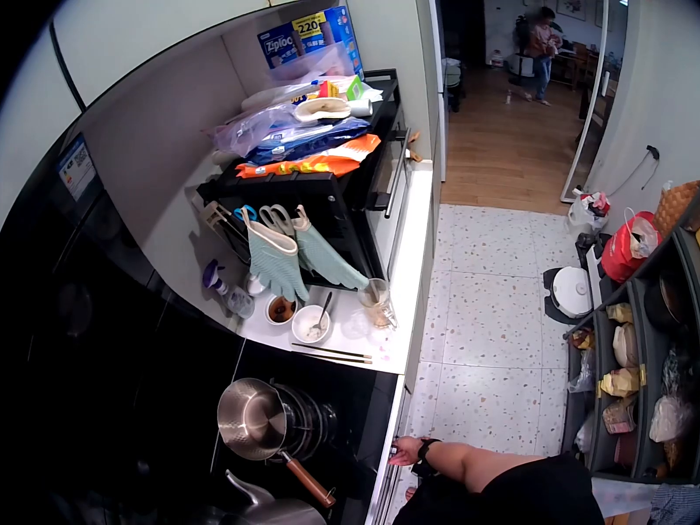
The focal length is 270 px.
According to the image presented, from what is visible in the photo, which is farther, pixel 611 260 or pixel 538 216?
pixel 538 216

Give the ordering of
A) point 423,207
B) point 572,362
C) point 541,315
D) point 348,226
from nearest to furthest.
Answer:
point 348,226
point 423,207
point 572,362
point 541,315

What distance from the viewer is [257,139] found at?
469 mm

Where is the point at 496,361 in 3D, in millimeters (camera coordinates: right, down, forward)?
(833, 579, 1317)

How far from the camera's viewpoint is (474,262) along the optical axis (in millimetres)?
1721

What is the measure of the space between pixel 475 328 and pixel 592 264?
0.880m

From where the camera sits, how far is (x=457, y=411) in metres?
1.253

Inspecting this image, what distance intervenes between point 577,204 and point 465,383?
1.503 metres

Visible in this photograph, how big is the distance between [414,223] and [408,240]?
7.3 cm

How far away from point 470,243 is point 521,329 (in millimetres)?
716

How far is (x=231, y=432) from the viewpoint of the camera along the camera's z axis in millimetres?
550

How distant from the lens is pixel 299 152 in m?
0.478

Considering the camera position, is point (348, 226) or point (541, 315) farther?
point (541, 315)

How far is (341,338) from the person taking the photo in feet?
2.493

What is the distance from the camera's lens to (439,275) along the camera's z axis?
172.5cm

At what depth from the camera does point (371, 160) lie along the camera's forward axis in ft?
1.982

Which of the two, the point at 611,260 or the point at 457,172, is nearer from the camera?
the point at 611,260

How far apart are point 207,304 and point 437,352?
1.250 metres

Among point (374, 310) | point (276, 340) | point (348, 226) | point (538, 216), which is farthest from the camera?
point (538, 216)

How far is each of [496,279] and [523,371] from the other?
2.100 feet

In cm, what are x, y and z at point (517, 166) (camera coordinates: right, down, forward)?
(165.7, -98.3, 219.4)

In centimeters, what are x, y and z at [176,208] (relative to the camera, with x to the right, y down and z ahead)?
(-49.5, -14.9, 63.6)

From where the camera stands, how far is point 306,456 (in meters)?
0.579
